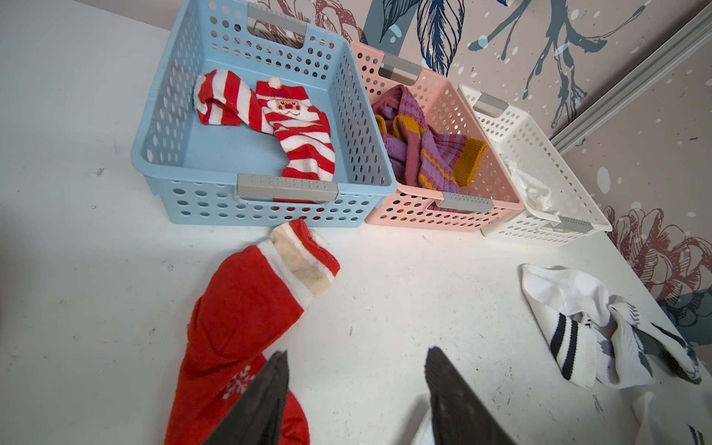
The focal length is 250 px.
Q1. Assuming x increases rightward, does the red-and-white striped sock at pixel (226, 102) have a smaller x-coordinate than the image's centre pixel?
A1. Yes

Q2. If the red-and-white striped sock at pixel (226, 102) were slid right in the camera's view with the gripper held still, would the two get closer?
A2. Yes

